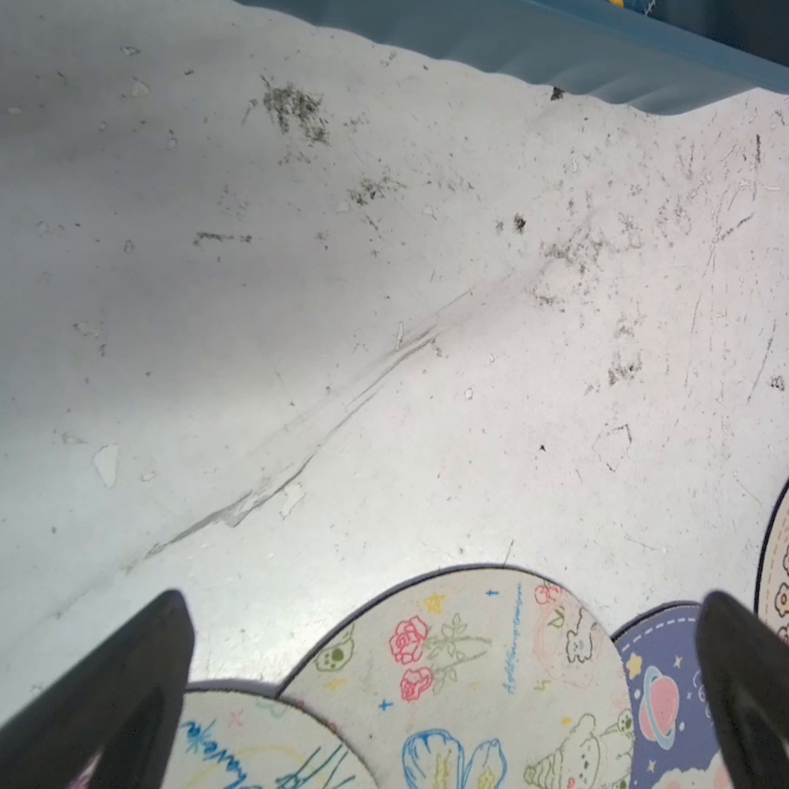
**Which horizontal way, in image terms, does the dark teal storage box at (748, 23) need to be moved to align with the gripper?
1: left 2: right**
1

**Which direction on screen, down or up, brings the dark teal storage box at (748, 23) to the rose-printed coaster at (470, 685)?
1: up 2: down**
2

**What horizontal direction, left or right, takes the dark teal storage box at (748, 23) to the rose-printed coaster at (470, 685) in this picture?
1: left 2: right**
1

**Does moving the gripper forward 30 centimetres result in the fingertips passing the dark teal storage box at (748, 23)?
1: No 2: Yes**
2

